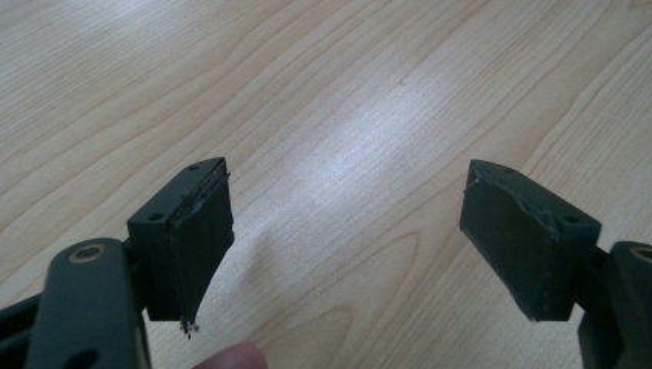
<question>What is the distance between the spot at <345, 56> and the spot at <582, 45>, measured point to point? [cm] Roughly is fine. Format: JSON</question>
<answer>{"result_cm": 12}</answer>
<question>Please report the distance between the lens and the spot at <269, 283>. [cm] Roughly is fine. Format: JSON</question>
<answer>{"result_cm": 13}</answer>
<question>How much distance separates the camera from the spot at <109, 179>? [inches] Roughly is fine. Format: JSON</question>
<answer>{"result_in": 6}</answer>
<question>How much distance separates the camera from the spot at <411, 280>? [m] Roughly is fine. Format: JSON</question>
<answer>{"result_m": 0.13}</answer>
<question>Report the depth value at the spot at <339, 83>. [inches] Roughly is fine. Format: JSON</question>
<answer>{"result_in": 6}</answer>
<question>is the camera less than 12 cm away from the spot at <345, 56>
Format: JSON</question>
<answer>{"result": false}</answer>
